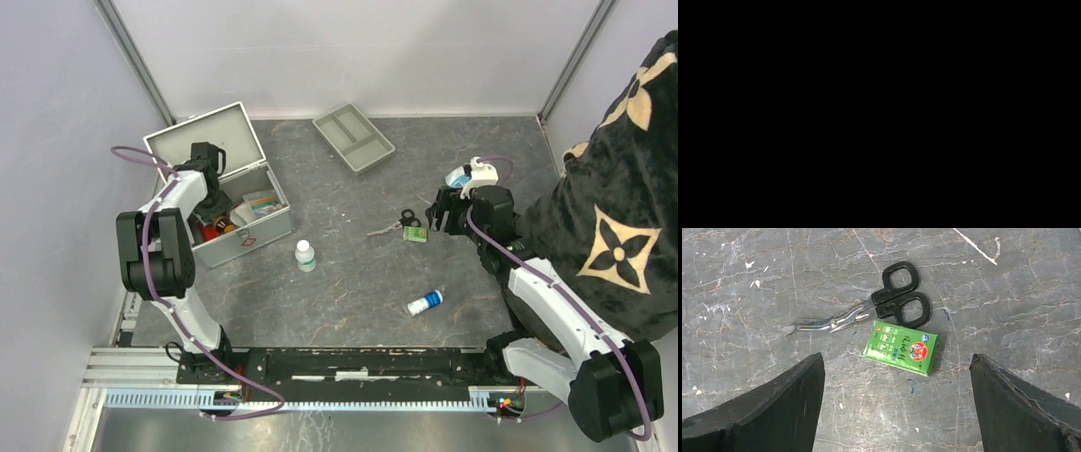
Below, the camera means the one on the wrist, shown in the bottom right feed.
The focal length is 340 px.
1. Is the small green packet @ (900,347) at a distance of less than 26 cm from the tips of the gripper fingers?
yes
